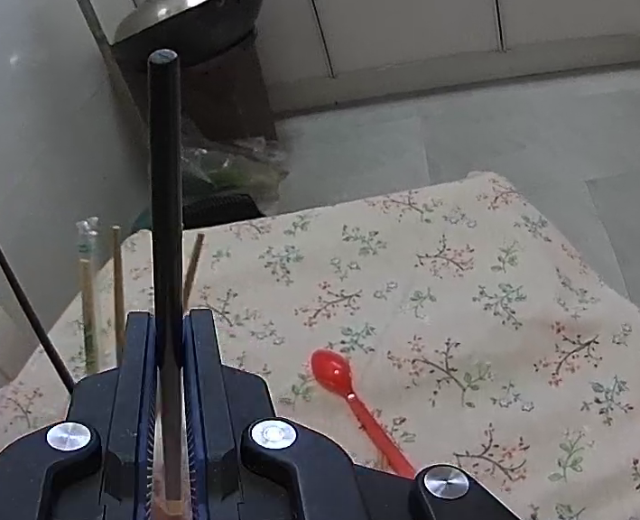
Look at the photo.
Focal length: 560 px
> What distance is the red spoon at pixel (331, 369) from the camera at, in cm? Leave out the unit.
43.8
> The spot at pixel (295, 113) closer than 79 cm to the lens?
No.
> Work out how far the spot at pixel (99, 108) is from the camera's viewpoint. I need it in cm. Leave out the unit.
96.5
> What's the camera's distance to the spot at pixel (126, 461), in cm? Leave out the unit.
7.6
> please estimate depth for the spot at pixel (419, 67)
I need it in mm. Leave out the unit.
1201
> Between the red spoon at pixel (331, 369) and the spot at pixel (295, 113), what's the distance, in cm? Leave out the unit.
97.1
